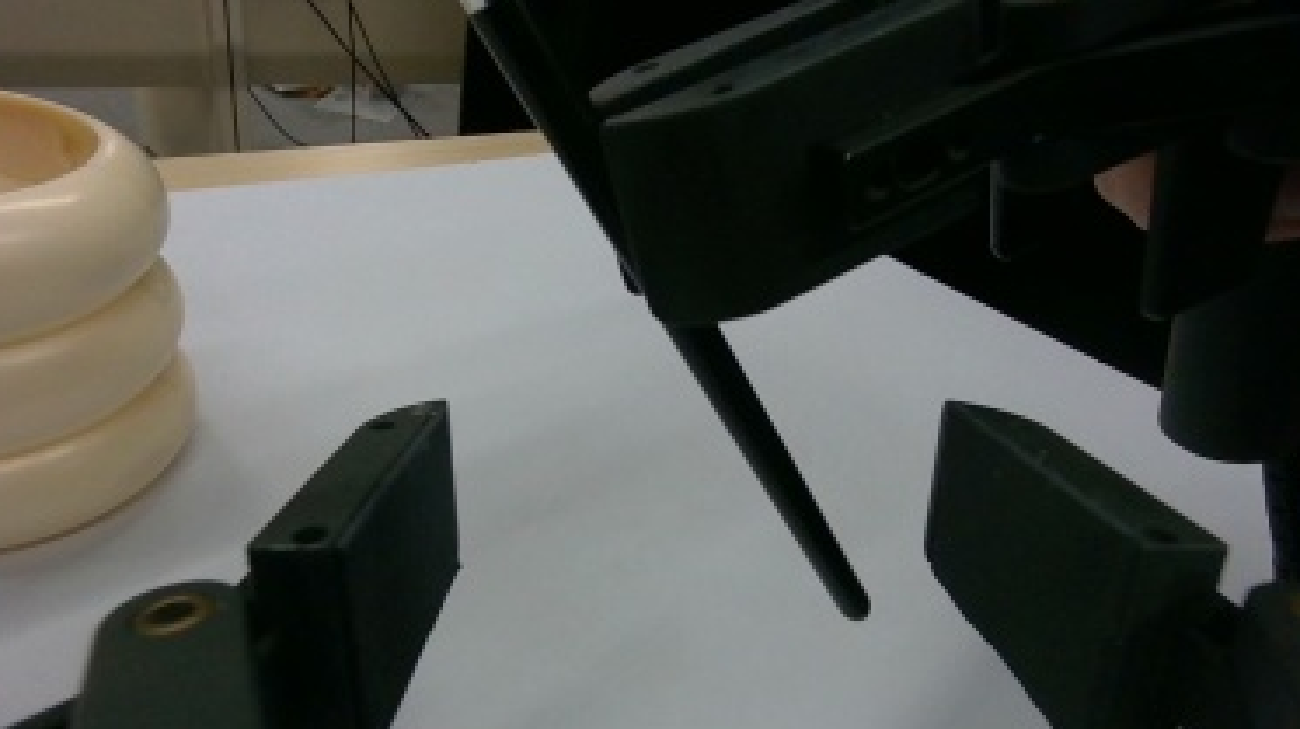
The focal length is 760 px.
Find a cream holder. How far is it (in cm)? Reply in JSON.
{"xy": [40, 364], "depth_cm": 18.3}
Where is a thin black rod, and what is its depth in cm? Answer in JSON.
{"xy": [698, 340], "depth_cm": 7.4}
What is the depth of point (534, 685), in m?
0.210
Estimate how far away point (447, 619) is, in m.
0.221
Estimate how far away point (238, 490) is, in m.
0.244
